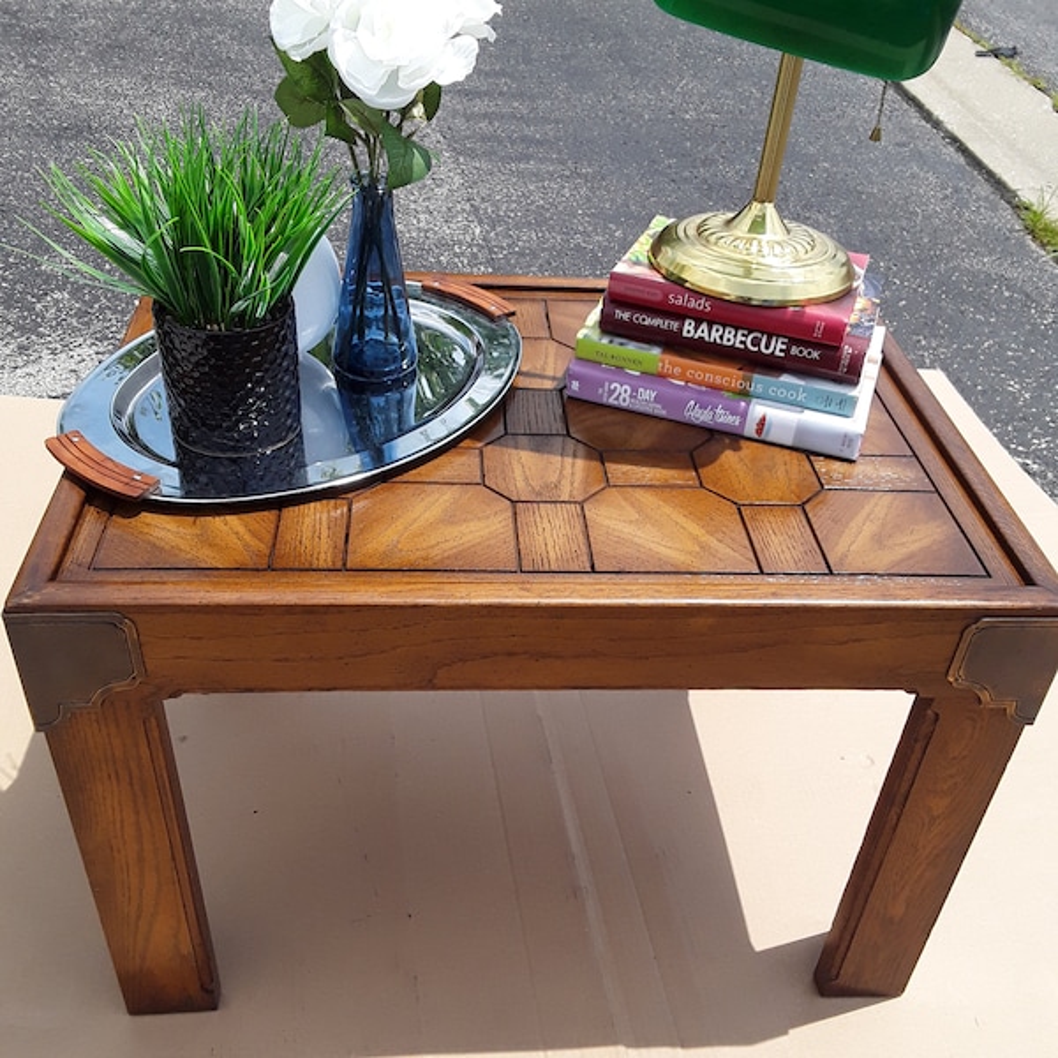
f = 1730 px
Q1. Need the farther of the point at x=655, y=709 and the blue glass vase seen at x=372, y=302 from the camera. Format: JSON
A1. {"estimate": "point at x=655, y=709"}

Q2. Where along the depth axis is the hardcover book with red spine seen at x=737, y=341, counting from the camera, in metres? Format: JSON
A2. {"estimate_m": 1.57}

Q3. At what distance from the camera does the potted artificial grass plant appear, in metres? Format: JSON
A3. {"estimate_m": 1.40}

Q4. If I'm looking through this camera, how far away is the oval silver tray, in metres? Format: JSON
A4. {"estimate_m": 1.56}

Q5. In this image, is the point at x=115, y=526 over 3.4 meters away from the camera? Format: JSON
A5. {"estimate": false}

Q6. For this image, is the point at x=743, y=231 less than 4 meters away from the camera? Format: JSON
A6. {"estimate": true}

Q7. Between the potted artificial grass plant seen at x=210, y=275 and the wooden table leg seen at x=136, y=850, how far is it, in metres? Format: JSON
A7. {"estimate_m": 0.48}

